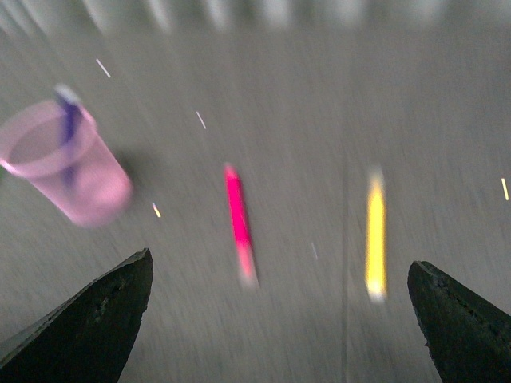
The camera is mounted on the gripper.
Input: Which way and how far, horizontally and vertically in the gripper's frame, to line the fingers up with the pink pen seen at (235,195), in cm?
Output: 2.8 centimeters left and 8.0 centimeters down
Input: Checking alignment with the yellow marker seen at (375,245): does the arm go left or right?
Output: right
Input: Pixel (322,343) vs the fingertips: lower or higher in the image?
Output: lower
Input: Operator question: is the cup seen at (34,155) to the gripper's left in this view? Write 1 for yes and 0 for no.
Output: 1
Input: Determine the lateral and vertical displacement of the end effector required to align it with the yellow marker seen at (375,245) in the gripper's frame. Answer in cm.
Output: 9.2 centimeters right and 10.0 centimeters down
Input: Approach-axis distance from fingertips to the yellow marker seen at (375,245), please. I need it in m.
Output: approx. 0.134 meters
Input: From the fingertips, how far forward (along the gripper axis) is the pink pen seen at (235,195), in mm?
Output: approx. 182 millimeters
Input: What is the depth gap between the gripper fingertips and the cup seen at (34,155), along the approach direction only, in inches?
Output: approx. 7.0 inches
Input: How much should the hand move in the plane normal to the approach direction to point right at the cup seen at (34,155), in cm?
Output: 20.0 centimeters left and 3.7 centimeters down
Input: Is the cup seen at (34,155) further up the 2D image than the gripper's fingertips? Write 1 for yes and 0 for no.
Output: 1
